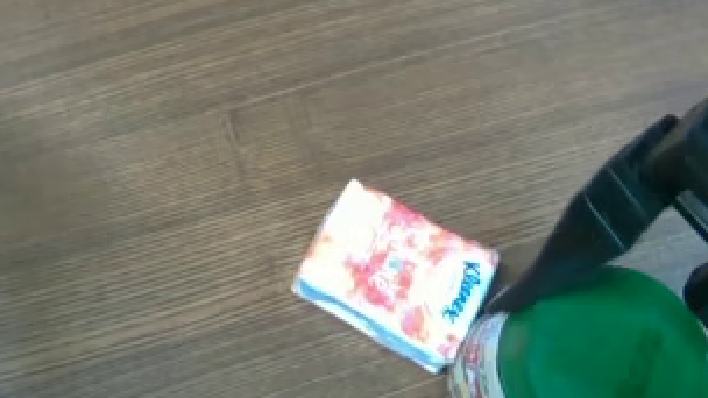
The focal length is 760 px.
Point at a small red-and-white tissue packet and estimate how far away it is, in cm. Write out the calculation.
Pixel: (392, 273)
Endpoints: (366, 330), (425, 220)
Size in pixels = sqrt((425 - 366)^2 + (330 - 220)^2) = 125 px
Actual size ≈ 5.5 cm
Depth = focal length * actual size / size in pixels = 760 * 5.5 / 125 = 33.4 cm
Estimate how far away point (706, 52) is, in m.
0.40
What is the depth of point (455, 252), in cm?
32.2
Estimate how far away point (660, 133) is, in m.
0.24
